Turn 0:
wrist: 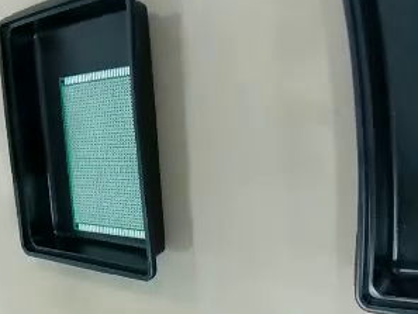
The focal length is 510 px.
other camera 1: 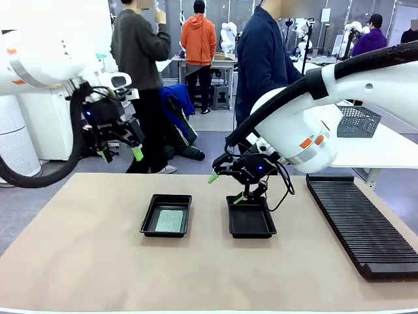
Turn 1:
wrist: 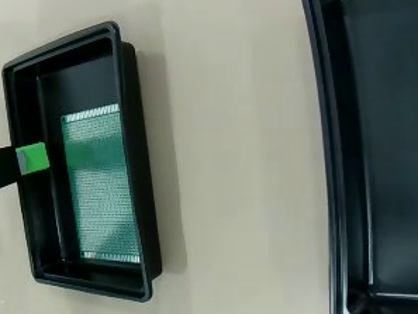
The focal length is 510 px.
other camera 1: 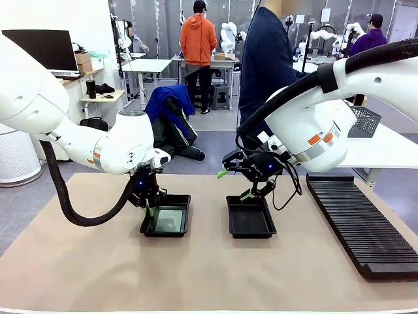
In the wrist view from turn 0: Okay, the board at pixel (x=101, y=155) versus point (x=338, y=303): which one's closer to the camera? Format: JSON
{"value": "point (x=338, y=303)"}
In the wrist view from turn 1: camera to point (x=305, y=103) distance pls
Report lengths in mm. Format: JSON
{"value_mm": 282}
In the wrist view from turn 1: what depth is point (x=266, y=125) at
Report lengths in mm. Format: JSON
{"value_mm": 297}
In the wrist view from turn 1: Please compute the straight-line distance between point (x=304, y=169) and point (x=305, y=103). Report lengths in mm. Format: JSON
{"value_mm": 37}
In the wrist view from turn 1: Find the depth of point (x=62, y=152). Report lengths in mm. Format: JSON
{"value_mm": 402}
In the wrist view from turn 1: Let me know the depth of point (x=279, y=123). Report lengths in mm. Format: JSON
{"value_mm": 293}
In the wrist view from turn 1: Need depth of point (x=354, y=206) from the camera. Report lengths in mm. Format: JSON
{"value_mm": 253}
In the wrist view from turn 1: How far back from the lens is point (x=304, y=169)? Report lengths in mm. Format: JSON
{"value_mm": 286}
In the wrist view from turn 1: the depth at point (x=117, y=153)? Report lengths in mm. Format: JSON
{"value_mm": 367}
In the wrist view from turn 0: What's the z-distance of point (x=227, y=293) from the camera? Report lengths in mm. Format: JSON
{"value_mm": 315}
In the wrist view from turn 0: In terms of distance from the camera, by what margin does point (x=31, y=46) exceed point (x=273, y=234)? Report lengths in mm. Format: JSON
{"value_mm": 82}
